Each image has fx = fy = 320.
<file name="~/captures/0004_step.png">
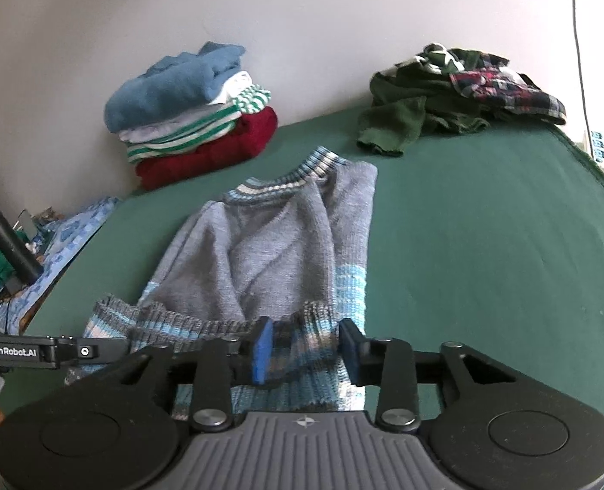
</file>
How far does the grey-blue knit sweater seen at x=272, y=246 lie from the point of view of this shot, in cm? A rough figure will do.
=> 26 cm.
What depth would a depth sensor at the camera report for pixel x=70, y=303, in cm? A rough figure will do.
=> 36 cm.
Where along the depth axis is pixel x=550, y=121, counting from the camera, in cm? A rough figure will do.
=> 29 cm.
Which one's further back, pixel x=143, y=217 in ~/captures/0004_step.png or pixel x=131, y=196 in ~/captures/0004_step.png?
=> Pixel x=131, y=196 in ~/captures/0004_step.png.
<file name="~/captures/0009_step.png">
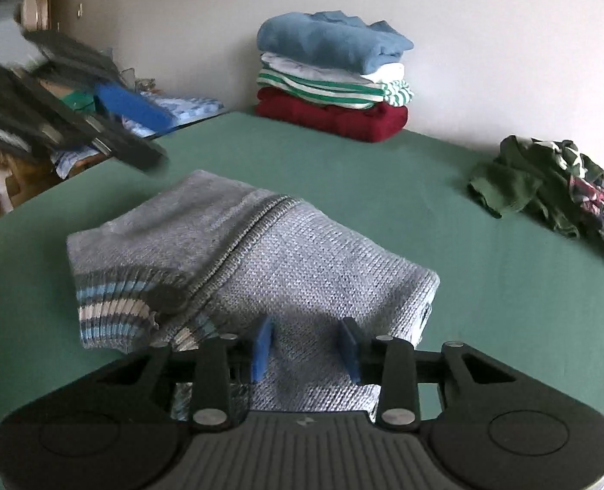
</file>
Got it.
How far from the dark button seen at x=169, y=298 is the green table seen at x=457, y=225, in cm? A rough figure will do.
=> 30 cm.
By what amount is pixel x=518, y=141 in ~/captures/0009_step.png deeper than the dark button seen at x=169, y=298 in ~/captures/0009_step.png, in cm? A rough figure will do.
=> 23 cm.
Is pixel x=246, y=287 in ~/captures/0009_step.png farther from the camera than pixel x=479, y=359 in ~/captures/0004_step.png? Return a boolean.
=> True
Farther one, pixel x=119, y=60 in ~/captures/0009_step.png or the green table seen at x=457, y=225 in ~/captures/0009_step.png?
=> Pixel x=119, y=60 in ~/captures/0009_step.png.
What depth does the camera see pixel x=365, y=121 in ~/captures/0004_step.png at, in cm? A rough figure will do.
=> 44 cm.
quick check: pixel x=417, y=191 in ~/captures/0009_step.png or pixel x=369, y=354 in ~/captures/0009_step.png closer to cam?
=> Pixel x=369, y=354 in ~/captures/0009_step.png.
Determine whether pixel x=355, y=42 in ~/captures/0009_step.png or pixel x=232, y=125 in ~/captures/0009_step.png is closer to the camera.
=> Pixel x=355, y=42 in ~/captures/0009_step.png.
